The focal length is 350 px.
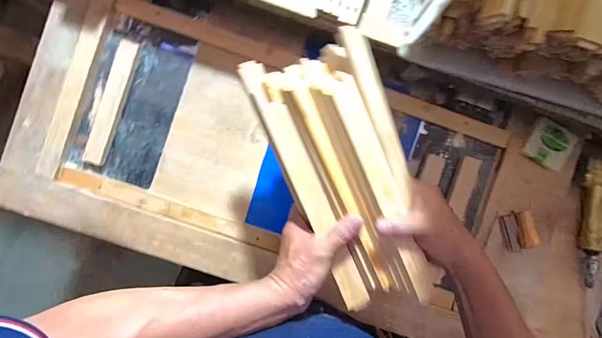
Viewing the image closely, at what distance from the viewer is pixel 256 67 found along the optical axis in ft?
1.42

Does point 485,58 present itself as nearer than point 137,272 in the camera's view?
Yes

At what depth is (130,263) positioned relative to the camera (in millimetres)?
1397

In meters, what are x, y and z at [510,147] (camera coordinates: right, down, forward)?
(0.359, -0.037, 0.607)

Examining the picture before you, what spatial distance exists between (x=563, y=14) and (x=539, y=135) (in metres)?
0.28

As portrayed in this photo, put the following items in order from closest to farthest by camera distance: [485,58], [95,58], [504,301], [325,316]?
[504,301], [325,316], [485,58], [95,58]

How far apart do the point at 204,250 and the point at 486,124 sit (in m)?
0.52

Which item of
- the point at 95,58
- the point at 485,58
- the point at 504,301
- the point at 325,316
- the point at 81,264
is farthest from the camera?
the point at 81,264

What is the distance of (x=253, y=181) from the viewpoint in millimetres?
605

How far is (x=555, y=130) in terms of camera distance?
59.7 centimetres

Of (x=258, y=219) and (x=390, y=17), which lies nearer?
(x=390, y=17)

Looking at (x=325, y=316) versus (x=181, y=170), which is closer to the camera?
(x=325, y=316)

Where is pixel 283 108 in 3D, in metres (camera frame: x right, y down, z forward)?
(-0.019, -0.068, 0.397)

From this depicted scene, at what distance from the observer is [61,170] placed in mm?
584

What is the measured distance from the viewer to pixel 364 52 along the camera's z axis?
1.255ft

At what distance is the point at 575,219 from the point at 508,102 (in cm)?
24.8

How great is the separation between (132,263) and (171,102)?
3.426 feet

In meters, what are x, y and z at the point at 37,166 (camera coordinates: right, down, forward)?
(-0.430, -0.005, 0.577)

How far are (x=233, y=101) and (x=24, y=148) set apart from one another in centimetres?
34.4

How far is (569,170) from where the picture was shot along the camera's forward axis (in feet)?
2.01

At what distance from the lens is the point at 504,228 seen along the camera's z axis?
2.035ft

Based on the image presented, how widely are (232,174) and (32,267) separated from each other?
143.5cm

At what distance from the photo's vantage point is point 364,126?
0.38 m
